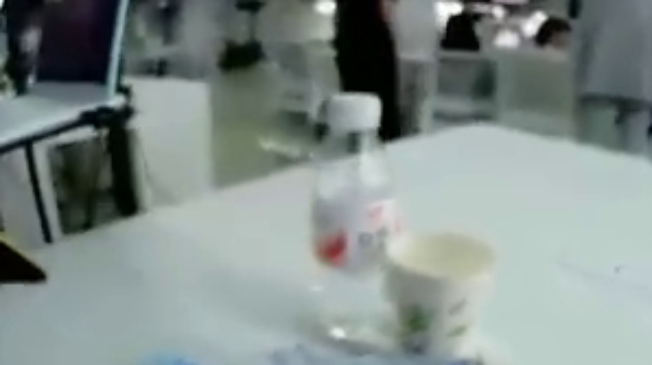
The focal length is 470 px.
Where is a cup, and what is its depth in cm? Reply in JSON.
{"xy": [434, 272], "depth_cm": 28.5}
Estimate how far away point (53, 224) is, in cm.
143.9
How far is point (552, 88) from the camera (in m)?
2.26
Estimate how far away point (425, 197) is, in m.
0.64
